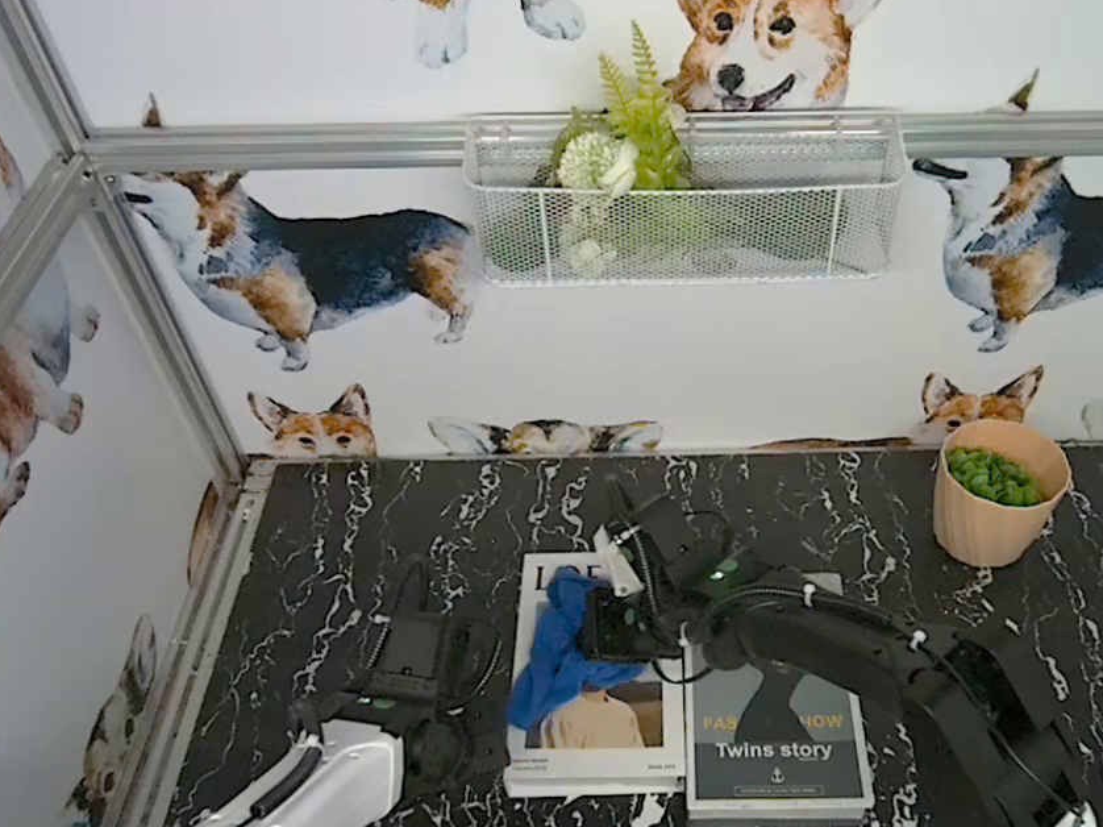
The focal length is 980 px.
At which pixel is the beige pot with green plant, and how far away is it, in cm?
(999, 485), 105.3 cm
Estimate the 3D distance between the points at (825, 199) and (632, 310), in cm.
31.6
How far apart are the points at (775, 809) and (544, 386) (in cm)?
59.5
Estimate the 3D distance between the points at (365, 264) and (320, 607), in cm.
38.1
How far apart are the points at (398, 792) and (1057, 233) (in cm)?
88.4
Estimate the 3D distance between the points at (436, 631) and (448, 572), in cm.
40.1
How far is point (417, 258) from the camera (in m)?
1.065
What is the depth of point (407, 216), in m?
1.024
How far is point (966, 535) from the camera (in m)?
1.081
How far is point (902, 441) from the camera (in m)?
1.281
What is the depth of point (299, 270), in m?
1.068
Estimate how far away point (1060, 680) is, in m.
1.034
